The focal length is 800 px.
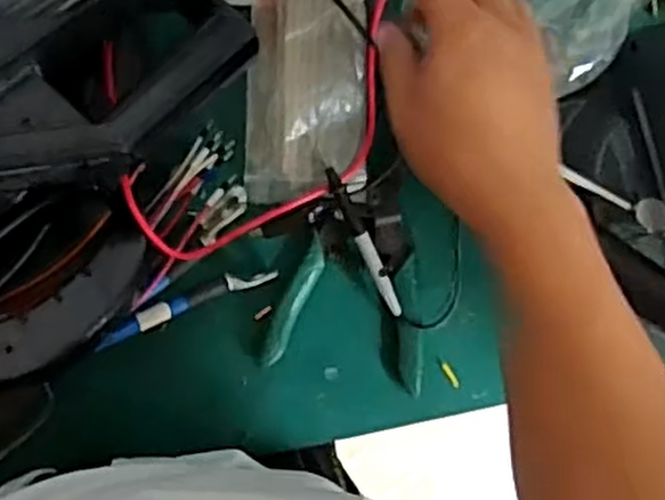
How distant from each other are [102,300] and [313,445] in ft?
0.582

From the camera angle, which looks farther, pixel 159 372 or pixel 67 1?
pixel 159 372

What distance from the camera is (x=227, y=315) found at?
50.1 cm

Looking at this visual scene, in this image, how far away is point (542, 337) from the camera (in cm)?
35.2

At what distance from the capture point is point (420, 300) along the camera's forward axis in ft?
1.714

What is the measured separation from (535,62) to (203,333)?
0.833 ft

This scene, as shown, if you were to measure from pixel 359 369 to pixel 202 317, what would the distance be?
4.18 inches

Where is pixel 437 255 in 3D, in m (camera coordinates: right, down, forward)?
(0.065, 0.003, 0.526)

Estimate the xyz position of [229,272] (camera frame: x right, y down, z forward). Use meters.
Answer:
(-0.064, 0.014, 0.490)

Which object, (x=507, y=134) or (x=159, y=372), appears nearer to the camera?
(x=507, y=134)

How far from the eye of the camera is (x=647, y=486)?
332 mm

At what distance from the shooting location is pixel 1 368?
15.24 inches

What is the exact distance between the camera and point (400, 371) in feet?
1.711

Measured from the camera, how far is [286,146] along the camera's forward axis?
49.6cm

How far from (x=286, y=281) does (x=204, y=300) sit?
0.180ft

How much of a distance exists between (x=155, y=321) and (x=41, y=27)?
17.6cm

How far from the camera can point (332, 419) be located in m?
0.518

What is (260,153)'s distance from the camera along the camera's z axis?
0.496m

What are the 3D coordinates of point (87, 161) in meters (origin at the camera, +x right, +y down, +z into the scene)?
(-0.125, -0.045, 0.397)

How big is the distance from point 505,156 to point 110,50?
9.15 inches

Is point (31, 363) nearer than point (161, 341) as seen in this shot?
Yes

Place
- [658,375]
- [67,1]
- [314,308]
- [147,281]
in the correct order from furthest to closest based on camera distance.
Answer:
1. [314,308]
2. [147,281]
3. [67,1]
4. [658,375]

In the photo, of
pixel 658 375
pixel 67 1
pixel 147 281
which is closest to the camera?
pixel 658 375
